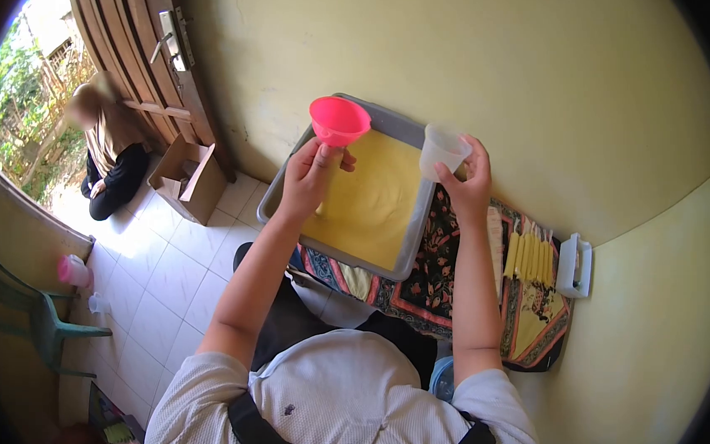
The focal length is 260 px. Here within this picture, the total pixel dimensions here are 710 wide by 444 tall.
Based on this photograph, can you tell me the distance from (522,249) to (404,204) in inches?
16.35

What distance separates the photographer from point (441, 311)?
56.5 cm

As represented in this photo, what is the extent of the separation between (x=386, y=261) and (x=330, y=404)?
326mm

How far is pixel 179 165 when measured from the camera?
3.393ft

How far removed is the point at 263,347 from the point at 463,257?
49.2cm

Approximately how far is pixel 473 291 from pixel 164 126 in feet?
4.853

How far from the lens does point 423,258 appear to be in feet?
1.978

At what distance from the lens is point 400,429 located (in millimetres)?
222

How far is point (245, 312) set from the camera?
0.387 m

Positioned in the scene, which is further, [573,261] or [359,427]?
[573,261]

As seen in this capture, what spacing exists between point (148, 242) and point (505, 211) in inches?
67.48

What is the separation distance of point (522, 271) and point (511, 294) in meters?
0.078

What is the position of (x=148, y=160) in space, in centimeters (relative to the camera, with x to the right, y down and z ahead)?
(-139.5, -42.1, 128.0)

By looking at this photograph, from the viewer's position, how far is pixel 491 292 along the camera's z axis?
41.0cm

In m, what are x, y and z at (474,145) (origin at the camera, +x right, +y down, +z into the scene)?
(0.208, -0.133, 0.400)

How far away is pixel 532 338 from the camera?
583 millimetres

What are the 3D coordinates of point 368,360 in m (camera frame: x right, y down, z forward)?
(0.025, 0.252, 0.421)

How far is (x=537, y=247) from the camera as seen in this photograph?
2.201 ft

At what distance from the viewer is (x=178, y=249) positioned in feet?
3.703
